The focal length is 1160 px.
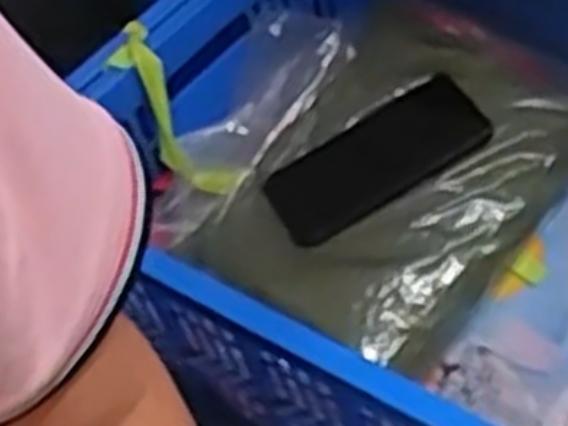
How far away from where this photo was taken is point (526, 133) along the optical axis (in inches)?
33.53

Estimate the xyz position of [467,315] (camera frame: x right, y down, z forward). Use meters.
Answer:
(0.136, 0.076, 0.853)

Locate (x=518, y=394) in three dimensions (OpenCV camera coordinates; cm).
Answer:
(16.4, 12.8, 81.2)

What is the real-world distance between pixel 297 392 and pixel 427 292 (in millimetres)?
127

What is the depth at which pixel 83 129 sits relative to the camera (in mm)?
362

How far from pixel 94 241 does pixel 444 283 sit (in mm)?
503

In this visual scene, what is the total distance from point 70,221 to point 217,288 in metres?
0.360

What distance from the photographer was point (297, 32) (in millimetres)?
963

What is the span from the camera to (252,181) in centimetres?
91.1

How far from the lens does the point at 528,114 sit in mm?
856

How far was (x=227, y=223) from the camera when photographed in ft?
2.947

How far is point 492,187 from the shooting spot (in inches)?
33.20

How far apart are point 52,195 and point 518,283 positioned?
569mm

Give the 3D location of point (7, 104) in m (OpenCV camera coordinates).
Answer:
(-0.073, -0.029, 0.312)

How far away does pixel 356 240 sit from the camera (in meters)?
0.843

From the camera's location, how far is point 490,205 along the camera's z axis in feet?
2.749

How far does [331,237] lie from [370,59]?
0.645 ft
